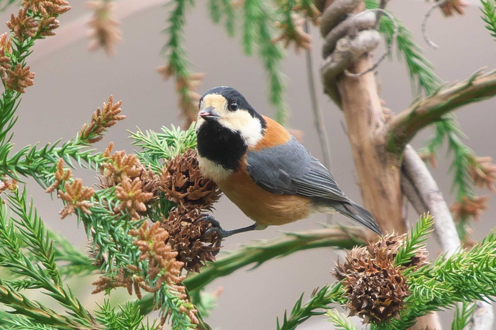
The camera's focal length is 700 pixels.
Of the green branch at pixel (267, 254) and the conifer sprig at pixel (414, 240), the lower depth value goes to the conifer sprig.
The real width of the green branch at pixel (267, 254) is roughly 10 mm.
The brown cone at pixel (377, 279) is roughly 35 mm across.
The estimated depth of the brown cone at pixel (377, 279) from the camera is 308 mm.
